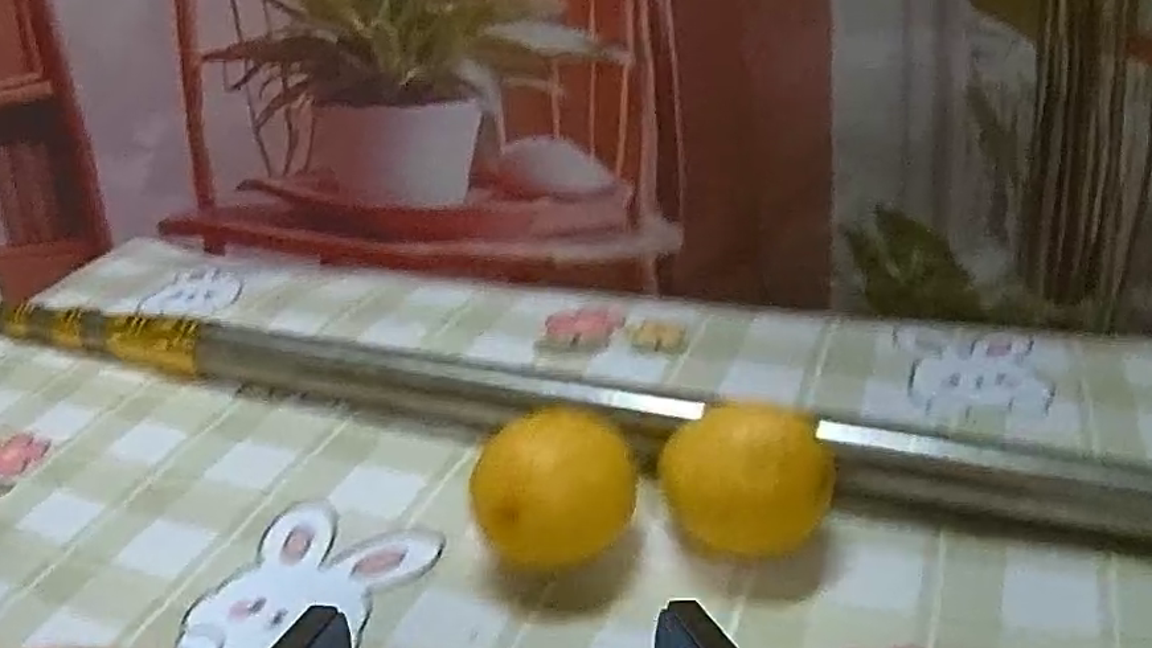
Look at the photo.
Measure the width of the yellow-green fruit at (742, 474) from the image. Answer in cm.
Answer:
6.1cm
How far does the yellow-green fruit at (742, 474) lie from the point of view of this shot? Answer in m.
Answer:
0.322m
